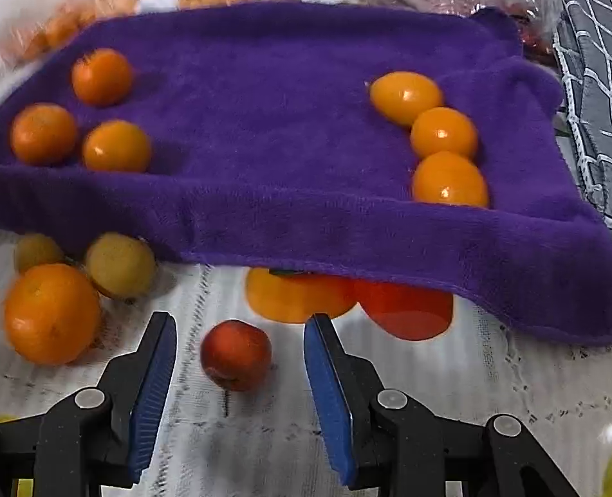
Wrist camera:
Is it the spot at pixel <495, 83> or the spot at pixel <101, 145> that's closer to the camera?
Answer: spot at pixel <101, 145>
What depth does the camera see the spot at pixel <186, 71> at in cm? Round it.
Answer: 26
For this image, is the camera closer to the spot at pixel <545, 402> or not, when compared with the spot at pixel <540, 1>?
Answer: yes
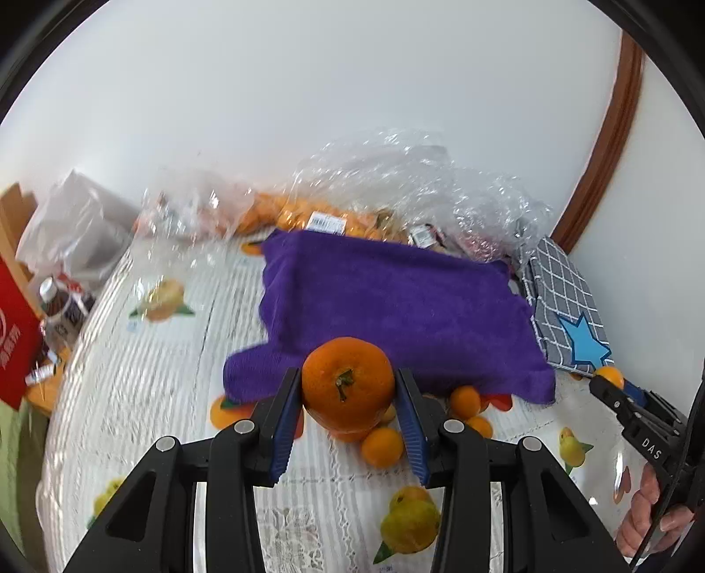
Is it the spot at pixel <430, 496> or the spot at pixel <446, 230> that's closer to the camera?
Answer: spot at pixel <430, 496>
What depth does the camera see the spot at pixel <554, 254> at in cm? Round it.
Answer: 44
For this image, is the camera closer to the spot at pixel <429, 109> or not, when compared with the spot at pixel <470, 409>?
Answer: no
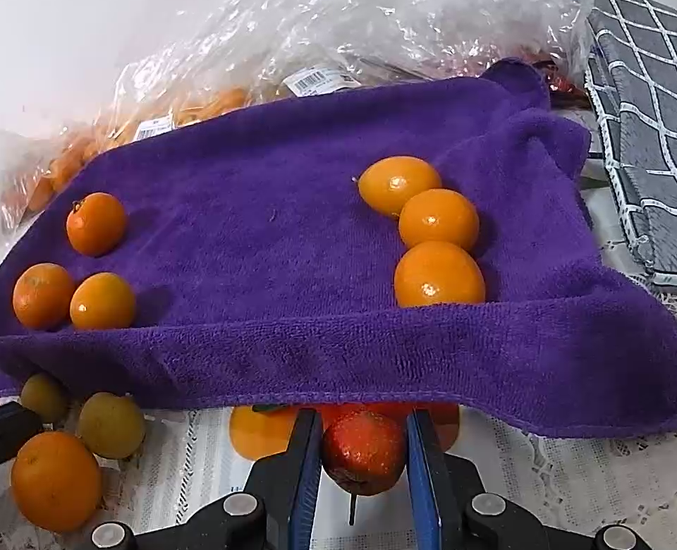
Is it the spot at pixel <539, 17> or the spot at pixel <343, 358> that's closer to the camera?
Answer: spot at pixel <343, 358>
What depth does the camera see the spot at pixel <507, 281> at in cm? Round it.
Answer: 16
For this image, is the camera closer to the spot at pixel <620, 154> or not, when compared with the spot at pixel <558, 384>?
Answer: no
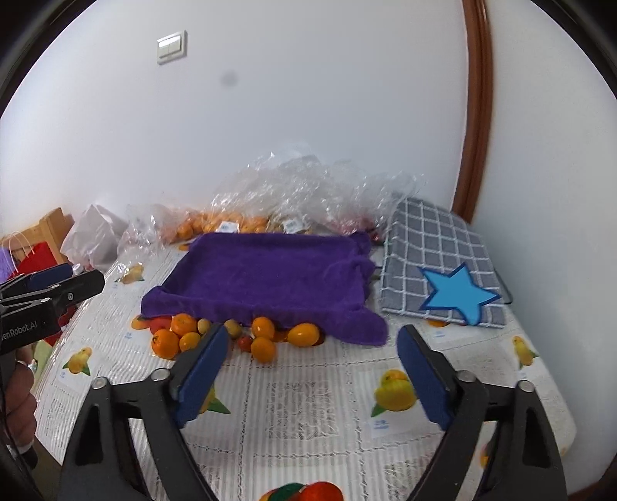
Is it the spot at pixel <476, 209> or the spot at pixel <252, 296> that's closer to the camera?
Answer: spot at pixel <252, 296>
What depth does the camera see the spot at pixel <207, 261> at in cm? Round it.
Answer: 45
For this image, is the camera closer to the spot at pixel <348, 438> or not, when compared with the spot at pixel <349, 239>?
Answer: yes
